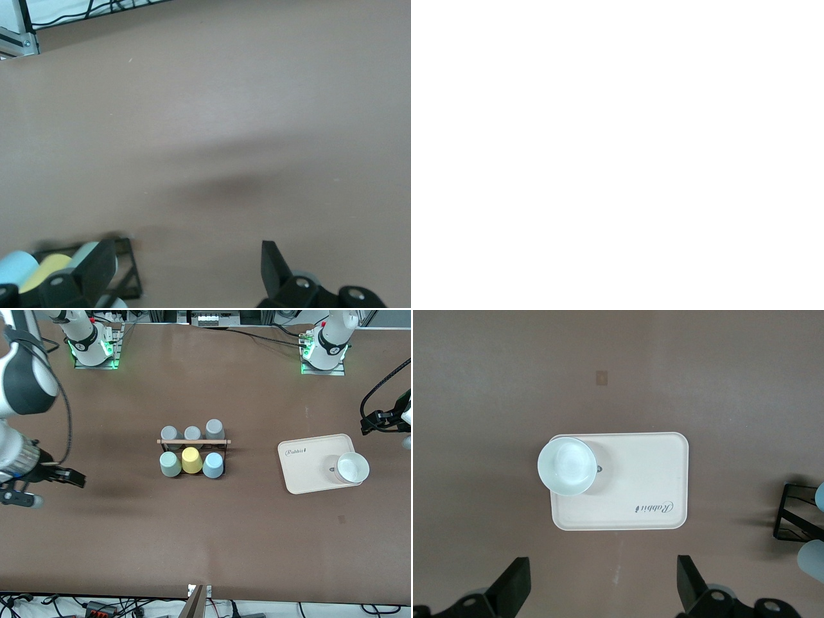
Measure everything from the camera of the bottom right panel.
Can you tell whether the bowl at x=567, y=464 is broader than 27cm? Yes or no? No.
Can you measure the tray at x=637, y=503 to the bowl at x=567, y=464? 18.0cm.
